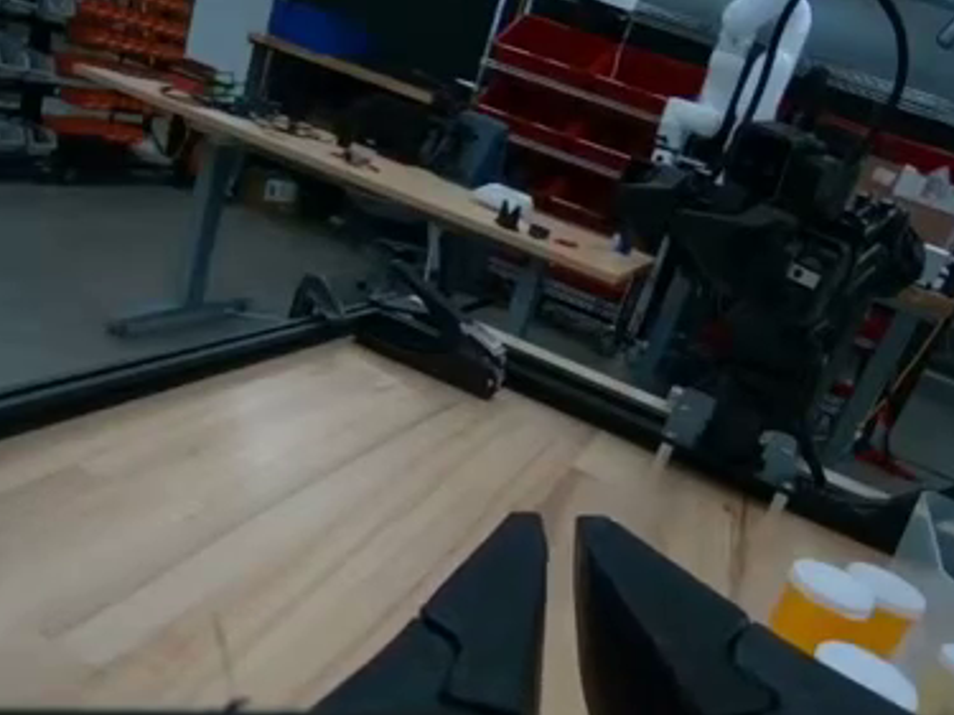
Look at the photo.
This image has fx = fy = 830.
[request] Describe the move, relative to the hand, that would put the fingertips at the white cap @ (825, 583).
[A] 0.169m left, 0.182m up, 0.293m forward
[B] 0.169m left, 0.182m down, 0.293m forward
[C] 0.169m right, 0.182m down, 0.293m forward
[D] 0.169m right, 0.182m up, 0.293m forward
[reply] C
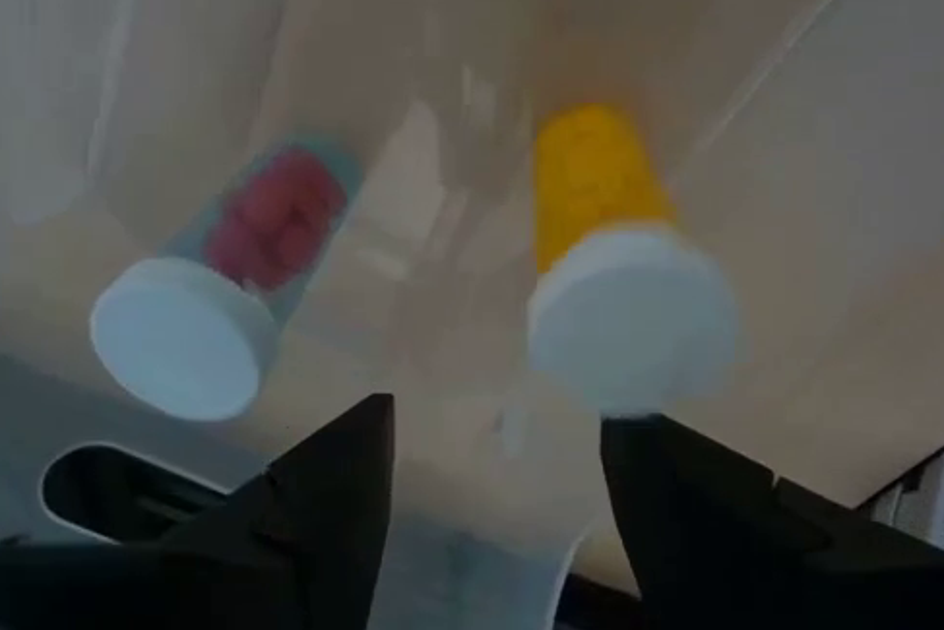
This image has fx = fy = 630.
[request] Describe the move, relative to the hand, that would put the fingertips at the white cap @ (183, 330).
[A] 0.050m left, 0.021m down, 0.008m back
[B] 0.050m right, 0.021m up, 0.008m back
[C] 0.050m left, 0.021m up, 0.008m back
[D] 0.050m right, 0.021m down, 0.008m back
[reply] C
